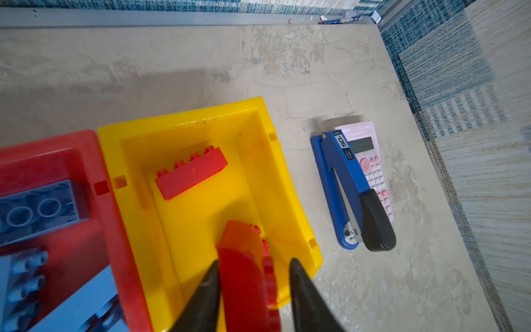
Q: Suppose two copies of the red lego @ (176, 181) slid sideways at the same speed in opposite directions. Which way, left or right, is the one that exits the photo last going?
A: Right.
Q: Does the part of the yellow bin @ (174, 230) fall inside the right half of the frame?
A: No.
